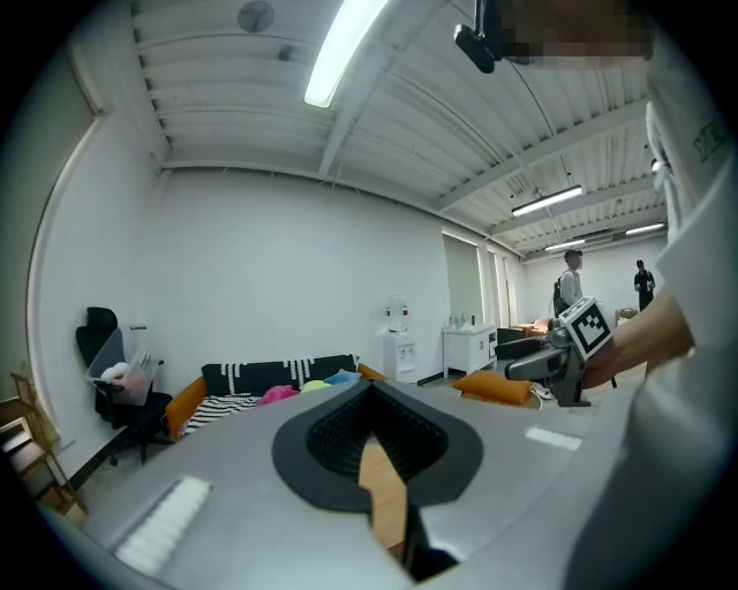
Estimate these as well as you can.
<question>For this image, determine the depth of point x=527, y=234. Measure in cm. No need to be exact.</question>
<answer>The estimated depth of point x=527, y=234 from the camera is 355 centimeters.</answer>
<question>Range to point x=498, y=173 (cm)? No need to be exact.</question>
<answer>The distance from the camera to point x=498, y=173 is 165 centimeters.</answer>
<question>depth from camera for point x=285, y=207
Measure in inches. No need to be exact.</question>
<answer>The estimated depth of point x=285, y=207 from the camera is 67 inches.</answer>
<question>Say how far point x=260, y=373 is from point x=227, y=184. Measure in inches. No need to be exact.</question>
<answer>The estimated distance from point x=227, y=184 to point x=260, y=373 is 79 inches.</answer>
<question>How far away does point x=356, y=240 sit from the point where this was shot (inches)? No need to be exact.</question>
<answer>Looking through the camera, point x=356, y=240 is about 81 inches away.</answer>
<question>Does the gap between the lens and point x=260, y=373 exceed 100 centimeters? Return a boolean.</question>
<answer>true</answer>
